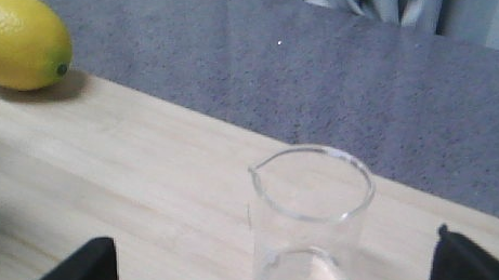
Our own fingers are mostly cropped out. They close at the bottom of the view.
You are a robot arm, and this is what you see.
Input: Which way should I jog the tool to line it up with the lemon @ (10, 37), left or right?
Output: Pretty sure it's left.
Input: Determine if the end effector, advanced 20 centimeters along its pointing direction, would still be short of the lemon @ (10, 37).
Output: yep
